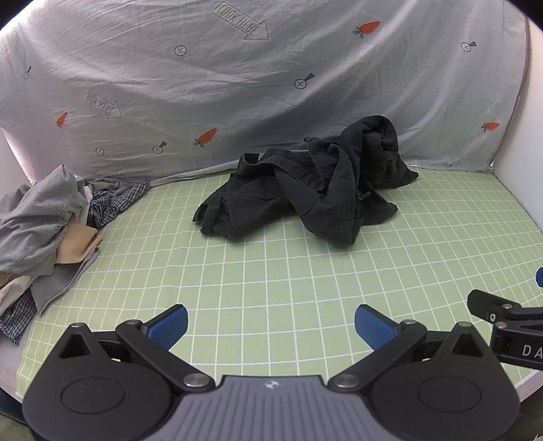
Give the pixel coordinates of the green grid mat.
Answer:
[272, 278]

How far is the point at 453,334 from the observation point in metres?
0.07

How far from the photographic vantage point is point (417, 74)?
476 millimetres

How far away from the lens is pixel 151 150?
619mm

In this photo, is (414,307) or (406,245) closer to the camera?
(414,307)

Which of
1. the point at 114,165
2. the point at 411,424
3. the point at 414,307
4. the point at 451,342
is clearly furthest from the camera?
the point at 114,165

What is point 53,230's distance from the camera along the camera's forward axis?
0.39 meters

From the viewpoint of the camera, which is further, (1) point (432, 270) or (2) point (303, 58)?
(2) point (303, 58)

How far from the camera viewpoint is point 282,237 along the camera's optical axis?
0.51 metres

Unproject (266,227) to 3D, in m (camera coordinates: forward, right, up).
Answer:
(0.533, -0.004, 0.028)

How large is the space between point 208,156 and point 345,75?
0.43m

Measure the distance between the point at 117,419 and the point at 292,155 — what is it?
0.55 metres

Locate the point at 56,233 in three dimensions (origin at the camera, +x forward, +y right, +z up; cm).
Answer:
(40.3, -46.3, 1.5)

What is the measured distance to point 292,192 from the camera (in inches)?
18.83

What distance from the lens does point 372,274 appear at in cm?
42.4

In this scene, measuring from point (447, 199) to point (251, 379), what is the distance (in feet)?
2.32

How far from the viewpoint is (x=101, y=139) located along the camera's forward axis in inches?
22.19

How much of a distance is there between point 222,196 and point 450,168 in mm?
716

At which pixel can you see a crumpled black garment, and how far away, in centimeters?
[305, 193], 46.6 centimeters

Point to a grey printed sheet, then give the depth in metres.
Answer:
(238, 84), 0.522 metres
